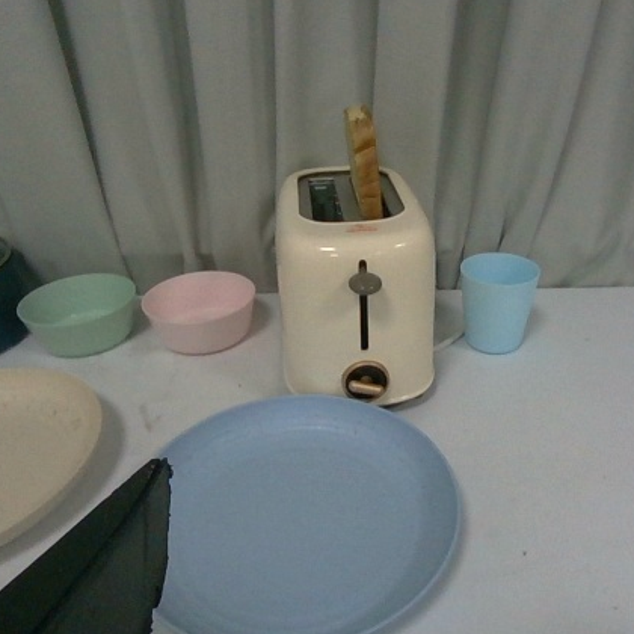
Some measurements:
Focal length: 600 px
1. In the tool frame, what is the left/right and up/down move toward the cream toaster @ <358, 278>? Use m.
right by 0.002 meters, down by 0.122 meters
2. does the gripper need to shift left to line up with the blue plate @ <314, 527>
yes
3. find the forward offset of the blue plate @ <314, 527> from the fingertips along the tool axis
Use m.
approximately 0.212 meters
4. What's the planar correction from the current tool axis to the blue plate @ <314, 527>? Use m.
left by 0.028 meters, down by 0.256 meters
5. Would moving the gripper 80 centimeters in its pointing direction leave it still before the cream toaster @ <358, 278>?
no
